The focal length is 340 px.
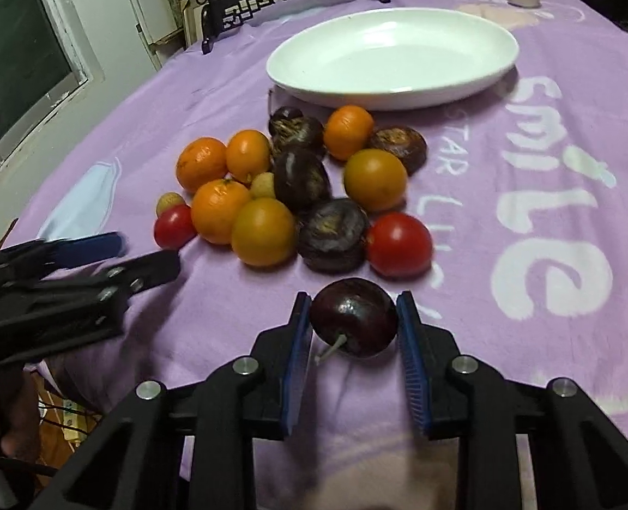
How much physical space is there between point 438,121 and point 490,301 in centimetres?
15.7

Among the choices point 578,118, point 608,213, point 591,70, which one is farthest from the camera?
point 591,70

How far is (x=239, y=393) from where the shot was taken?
7.2cm

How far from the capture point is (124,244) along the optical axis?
0.236 meters

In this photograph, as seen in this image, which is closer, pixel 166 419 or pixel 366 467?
pixel 166 419

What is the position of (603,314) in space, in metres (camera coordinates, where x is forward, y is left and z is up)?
(0.110, -0.130, -0.033)

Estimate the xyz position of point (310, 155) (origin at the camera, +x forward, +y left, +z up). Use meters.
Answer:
(0.193, 0.003, 0.059)

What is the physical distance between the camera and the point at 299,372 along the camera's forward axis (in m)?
0.088

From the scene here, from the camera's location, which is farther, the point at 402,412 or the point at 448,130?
the point at 448,130

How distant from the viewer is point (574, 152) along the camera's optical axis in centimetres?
17.1

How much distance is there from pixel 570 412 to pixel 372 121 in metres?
0.202

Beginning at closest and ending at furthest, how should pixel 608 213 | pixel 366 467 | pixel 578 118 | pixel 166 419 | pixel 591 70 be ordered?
pixel 166 419 < pixel 366 467 < pixel 608 213 < pixel 578 118 < pixel 591 70

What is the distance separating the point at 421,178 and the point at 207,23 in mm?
620

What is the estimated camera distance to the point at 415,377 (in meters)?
0.077

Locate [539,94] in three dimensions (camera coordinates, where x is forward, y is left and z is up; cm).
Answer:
(21.8, -19.4, 13.7)

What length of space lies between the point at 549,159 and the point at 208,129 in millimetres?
303

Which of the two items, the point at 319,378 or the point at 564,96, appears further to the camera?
the point at 564,96

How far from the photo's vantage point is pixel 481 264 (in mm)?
152

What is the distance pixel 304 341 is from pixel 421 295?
0.246 ft

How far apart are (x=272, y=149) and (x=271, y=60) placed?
0.146 metres

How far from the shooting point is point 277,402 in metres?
0.071

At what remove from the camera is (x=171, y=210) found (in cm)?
20.7

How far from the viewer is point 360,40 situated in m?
0.350
